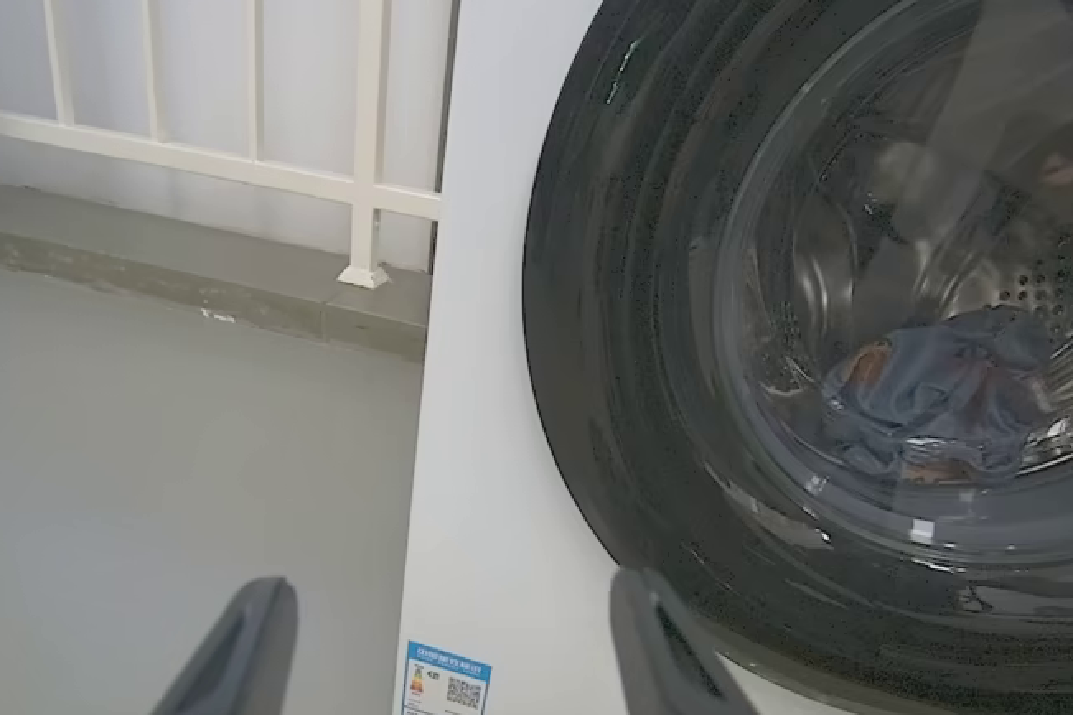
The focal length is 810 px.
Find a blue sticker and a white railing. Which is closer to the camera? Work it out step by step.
Blue sticker: at (445, 676), depth ≈ 58.1 cm
White railing: at (371, 198), depth ≈ 116.5 cm
Depths: 58.1 < 116.5
Closer: blue sticker
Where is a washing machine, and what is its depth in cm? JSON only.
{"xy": [1016, 239], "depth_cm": 37.1}
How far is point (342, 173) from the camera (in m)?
1.171
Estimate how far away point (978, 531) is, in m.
0.435
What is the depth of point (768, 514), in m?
0.431
